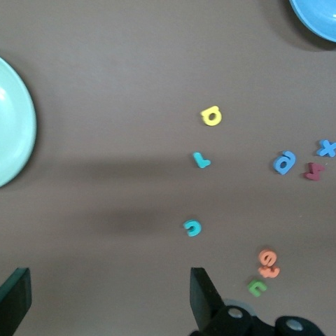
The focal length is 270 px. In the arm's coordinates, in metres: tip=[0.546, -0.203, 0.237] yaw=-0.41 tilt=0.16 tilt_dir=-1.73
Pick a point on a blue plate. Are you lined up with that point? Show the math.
Blue plate: pixel (322, 15)
Where the gripper would land: (114, 173)
Error right in the picture ≈ 0.280 m
Error up in the picture ≈ 0.211 m
Picture right, in the arm's axes = (cos(yaw), sin(yaw)) = (cos(-0.41), sin(-0.41)) = (0.917, -0.399)
Picture up, in the arm's axes = (-sin(yaw), cos(yaw)) = (0.399, 0.917)
Move = error right × picture right + error up × picture up = 0.280 × (0.917, -0.399) + 0.211 × (0.399, 0.917) = (0.341, 0.082) m
New position = tip + move = (0.546, -0.203) + (0.341, 0.082) = (0.887, -0.121) m
Length of the move = √(0.341² + 0.082²) = 0.351 m
Lined up (within 0.02 m)? 0.351 ≥ 0.02, so no
